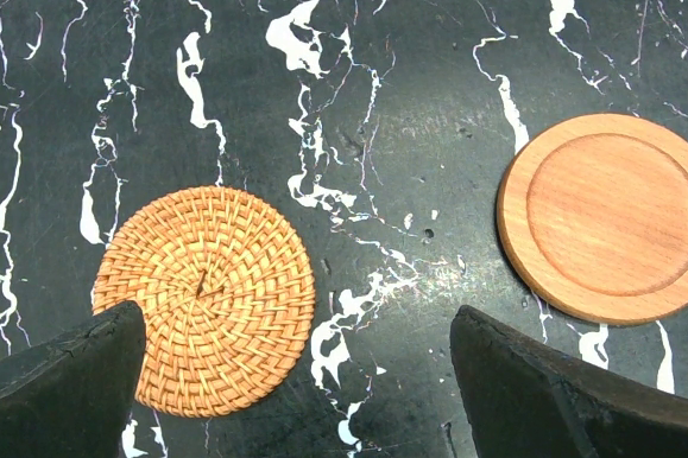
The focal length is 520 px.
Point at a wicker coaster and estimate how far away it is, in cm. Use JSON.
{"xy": [207, 261], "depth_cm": 22.1}
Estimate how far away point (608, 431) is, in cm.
7.3
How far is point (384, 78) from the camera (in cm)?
23.8
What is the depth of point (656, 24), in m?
0.23
